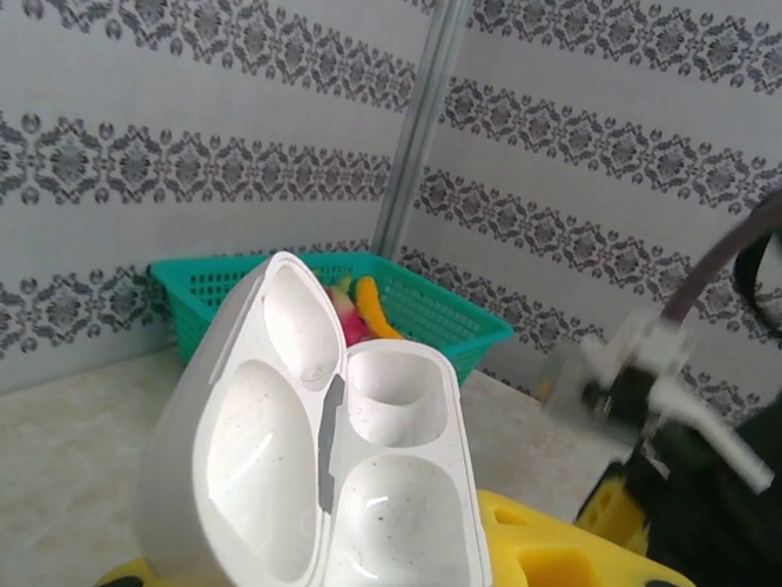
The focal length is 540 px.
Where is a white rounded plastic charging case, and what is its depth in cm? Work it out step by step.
Position in the image: (306, 474)
Opposite edges: (176, 389), (489, 565)
Apparent span = √((489 - 176)² + (565 - 389)²) = 359 px
True span ≈ 4.0 cm
Distance = focal length · true span / apparent span = 540 · 4.0 / 359 = 6.0 cm
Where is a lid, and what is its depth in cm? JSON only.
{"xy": [236, 481], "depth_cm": 5.6}
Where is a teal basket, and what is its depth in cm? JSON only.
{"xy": [428, 313], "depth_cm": 72.5}
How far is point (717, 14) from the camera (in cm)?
62.3
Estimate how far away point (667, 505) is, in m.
0.20
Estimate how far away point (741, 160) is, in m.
0.64
